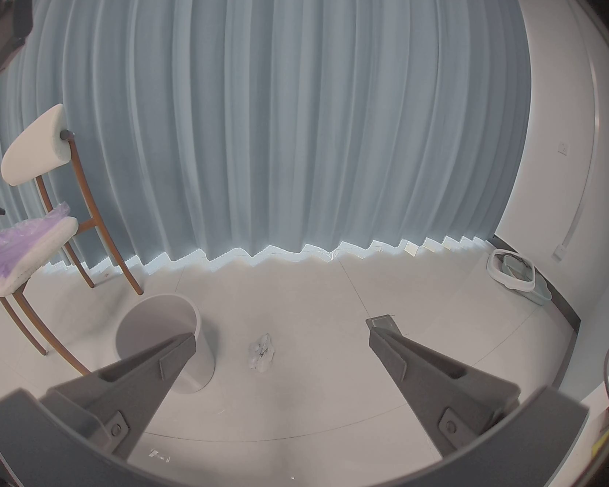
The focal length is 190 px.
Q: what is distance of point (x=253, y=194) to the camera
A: 76.8 centimetres.
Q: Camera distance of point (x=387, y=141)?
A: It's roughly 70.8 centimetres from the lens.
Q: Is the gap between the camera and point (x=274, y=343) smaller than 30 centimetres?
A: No
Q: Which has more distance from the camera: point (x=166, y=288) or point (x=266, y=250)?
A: The more distant is point (x=266, y=250).
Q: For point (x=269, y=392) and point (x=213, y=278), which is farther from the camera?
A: Point (x=213, y=278) is more distant.
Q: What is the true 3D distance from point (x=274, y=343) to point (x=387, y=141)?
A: I'd say 90.3 centimetres.
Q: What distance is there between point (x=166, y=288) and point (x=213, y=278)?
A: Just about 23.1 centimetres.
